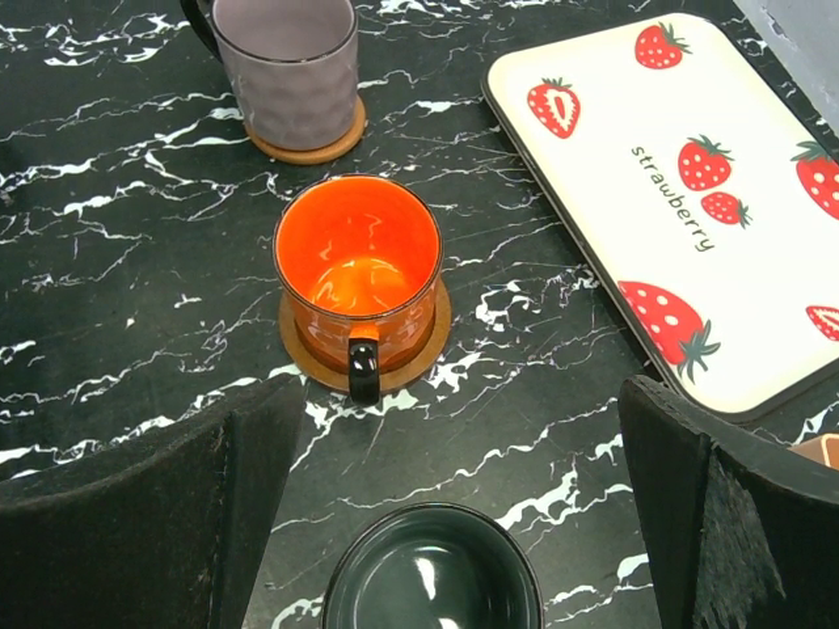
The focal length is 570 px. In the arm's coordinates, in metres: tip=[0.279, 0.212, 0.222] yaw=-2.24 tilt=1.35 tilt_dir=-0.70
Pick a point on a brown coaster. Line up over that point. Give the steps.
Brown coaster: pixel (303, 157)
Going straight down, the gripper lands at: (420, 513)
Offset right in the picture: about -0.096 m
Offset up in the picture: about 0.245 m
Picture right, in the arm's axes = (cos(yaw), sin(yaw)) = (cos(-2.24), sin(-2.24)) = (-0.620, -0.784)
Picture up, in the arm's axes = (-sin(yaw), cos(yaw)) = (0.784, -0.620)
Move = offset right * picture right + offset up * picture up = -0.096 * (-0.620, -0.784) + 0.245 * (0.784, -0.620) = (0.252, -0.077) m
Goal = tip + move = (0.279, 0.212) + (0.252, -0.077) = (0.531, 0.135) m
Length of the move = sqrt(0.252^2 + (-0.077)^2) = 0.264 m
Lined up already (within 0.02 m)? 0.264 >= 0.02, so no
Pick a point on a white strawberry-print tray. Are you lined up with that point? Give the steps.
White strawberry-print tray: pixel (766, 274)
Going straight down, the gripper lands at: (420, 513)
Offset right in the picture: about 0.260 m
Offset up in the picture: about 0.178 m
Picture right, in the arm's axes = (cos(yaw), sin(yaw)) = (cos(-2.24), sin(-2.24)) = (-0.620, -0.784)
Picture up, in the arm's axes = (-sin(yaw), cos(yaw)) = (0.784, -0.620)
Move = offset right * picture right + offset up * picture up = 0.260 * (-0.620, -0.784) + 0.178 * (0.784, -0.620) = (-0.022, -0.314) m
Goal = tip + move = (0.279, 0.212) + (-0.022, -0.314) = (0.257, -0.102) m
Length of the move = sqrt((-0.022)^2 + (-0.314)^2) = 0.315 m
Lined up (within 0.02 m)? 0.315 >= 0.02, so no
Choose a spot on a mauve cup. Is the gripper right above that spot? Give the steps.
Mauve cup: pixel (283, 42)
Going straight down, the gripper lands at: (420, 513)
Offset right in the picture: about -0.101 m
Offset up in the picture: about 0.264 m
Picture right, in the arm's axes = (cos(yaw), sin(yaw)) = (cos(-2.24), sin(-2.24)) = (-0.620, -0.784)
Picture up, in the arm's axes = (-sin(yaw), cos(yaw)) = (0.784, -0.620)
Move = offset right * picture right + offset up * picture up = -0.101 * (-0.620, -0.784) + 0.264 * (0.784, -0.620) = (0.270, -0.084) m
Goal = tip + move = (0.279, 0.212) + (0.270, -0.084) = (0.549, 0.128) m
Length of the move = sqrt(0.270^2 + (-0.084)^2) = 0.283 m
Lined up (within 0.02 m)? 0.283 >= 0.02, so no
